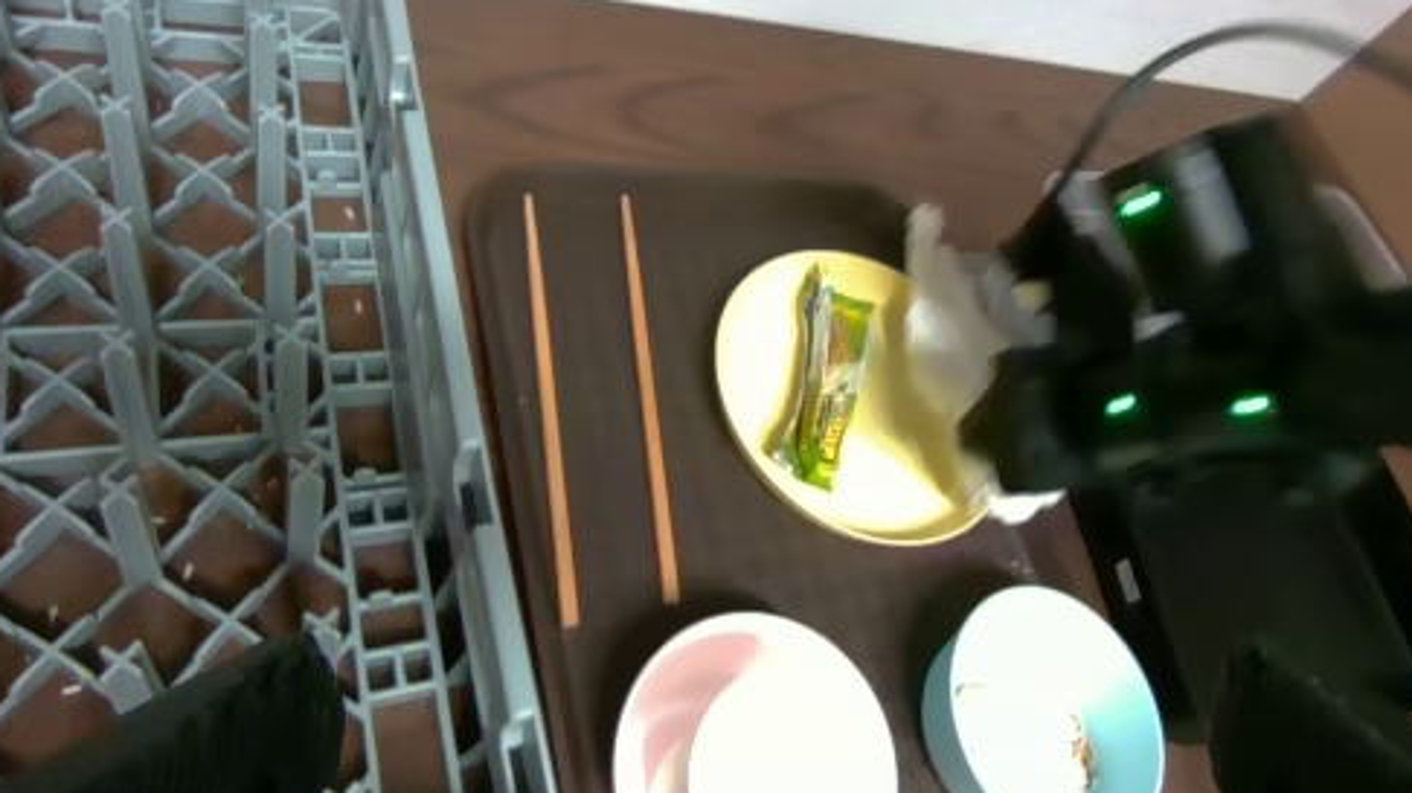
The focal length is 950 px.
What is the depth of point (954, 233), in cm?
66.0
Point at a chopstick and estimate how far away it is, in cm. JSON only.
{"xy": [634, 291], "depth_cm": 51.6}
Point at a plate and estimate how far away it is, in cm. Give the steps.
Pixel: (893, 501)
Endpoints: (787, 257), (881, 541)
Size in the image = √((881 - 787)² + (541 - 257)²) = 299 px
True size ≈ 17.2 cm
Distance = focal length · true size / size in the image = 950 · 17.2 / 299 = 54.6 cm
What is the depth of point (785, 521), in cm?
48.5
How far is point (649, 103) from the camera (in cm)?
60.5
